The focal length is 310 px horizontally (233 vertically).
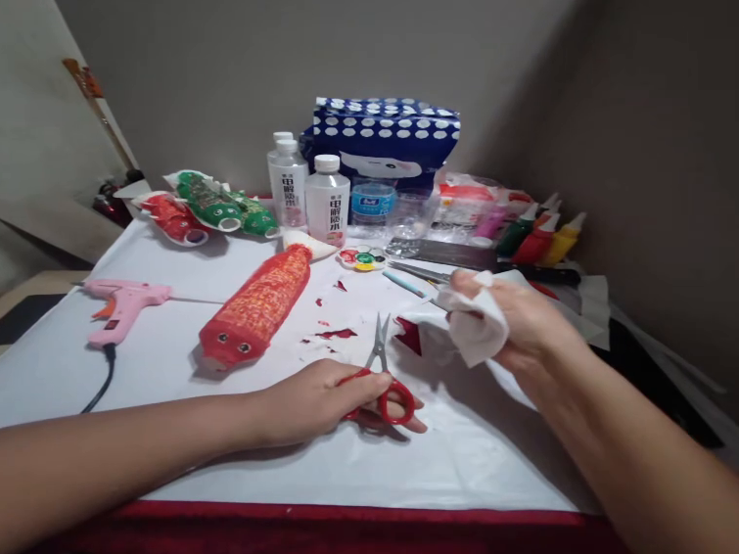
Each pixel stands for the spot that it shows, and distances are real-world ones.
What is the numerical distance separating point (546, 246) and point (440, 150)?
0.794 feet

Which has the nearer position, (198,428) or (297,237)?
(198,428)

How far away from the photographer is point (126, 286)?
0.353 metres

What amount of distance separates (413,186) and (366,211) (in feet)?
0.332

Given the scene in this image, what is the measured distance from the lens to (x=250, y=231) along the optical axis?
49.1 cm

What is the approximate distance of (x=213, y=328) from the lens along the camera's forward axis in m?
0.271

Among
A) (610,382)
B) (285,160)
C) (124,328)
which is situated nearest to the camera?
(610,382)

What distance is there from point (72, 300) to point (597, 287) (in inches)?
27.55

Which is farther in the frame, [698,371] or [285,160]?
[285,160]

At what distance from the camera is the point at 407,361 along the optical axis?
1.086ft

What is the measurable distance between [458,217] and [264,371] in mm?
443

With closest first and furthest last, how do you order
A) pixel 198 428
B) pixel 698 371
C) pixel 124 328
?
pixel 198 428 < pixel 124 328 < pixel 698 371

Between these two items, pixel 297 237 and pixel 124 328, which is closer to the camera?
pixel 124 328

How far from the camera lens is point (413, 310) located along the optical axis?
391 mm

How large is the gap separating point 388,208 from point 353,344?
0.952ft

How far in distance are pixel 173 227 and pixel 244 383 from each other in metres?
0.330

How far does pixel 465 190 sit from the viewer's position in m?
0.540

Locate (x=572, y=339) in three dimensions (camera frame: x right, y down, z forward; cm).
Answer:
(14.0, 5.6, 23.9)

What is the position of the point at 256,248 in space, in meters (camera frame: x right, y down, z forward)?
(-0.189, -0.064, 0.488)

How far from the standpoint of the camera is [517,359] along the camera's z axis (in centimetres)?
25.0

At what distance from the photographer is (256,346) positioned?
281mm

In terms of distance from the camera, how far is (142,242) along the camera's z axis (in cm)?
48.2

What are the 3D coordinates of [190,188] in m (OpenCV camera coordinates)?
(-0.279, -0.183, 0.433)
